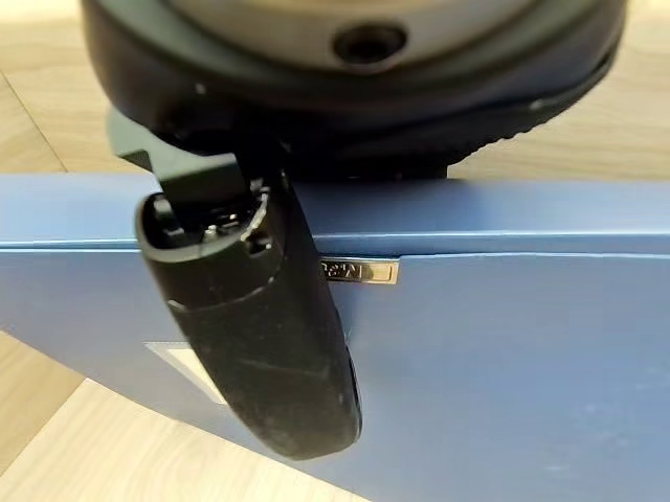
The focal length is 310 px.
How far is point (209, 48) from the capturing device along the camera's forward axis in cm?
4.3

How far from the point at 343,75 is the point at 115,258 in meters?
0.080

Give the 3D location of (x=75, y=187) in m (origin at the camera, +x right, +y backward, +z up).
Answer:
(-0.085, -0.105, 0.024)

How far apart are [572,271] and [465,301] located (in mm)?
24

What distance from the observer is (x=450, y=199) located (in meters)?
0.073

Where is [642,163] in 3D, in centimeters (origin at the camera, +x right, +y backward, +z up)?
(12.4, -12.7, 3.9)

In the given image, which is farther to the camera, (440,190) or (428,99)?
(440,190)

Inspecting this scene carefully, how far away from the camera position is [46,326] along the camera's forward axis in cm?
12.1

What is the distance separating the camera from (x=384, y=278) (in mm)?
76

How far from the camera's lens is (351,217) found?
0.245 ft

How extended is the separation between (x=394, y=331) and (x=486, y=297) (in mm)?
26

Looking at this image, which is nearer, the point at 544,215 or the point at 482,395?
the point at 544,215

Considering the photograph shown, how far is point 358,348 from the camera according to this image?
9.6 cm

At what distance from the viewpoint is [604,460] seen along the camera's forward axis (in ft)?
0.448

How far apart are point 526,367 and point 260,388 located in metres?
0.081

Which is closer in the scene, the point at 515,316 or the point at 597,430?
the point at 515,316

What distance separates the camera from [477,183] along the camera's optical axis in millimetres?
75
